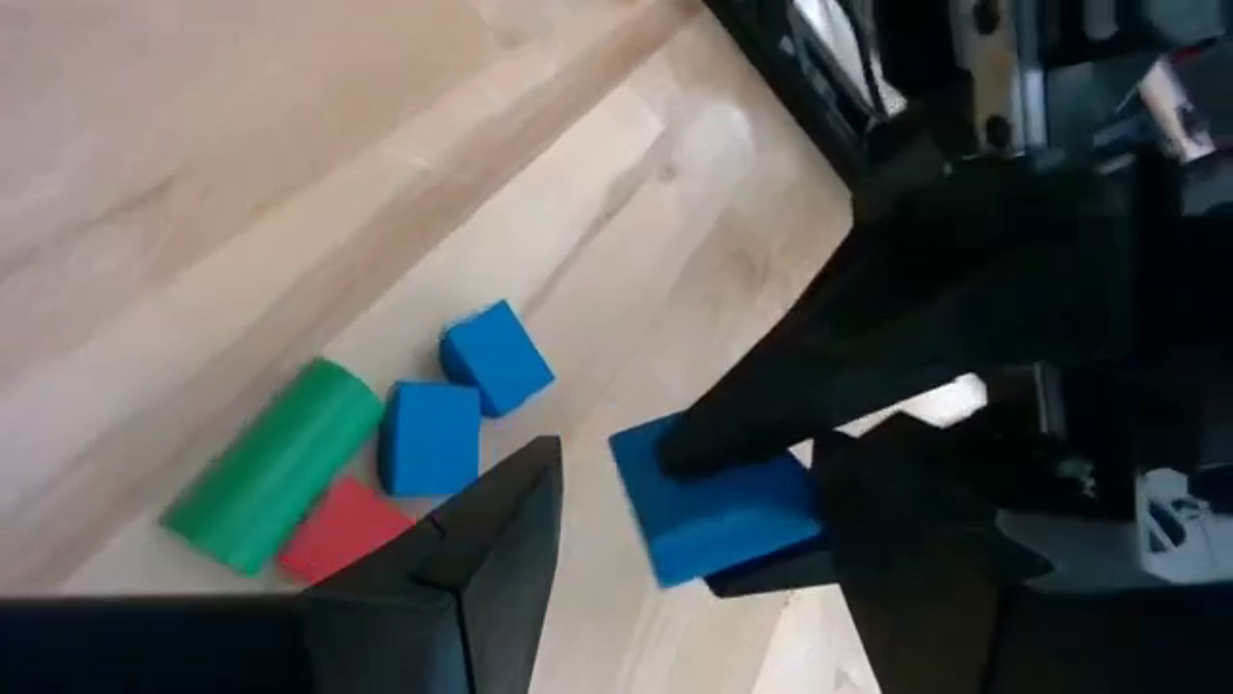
direction to move the green cylinder to reach the blue block @ (x=717, y=519), left or right: right
To sit at the horizontal centre of the frame, the light-blue block @ (x=430, y=427) should move right.
Pushing the light-blue block @ (x=430, y=427) to the blue block @ (x=717, y=519) moves it, in depth from the camera, closer
versus the blue block @ (x=717, y=519), the green cylinder in camera depth: farther
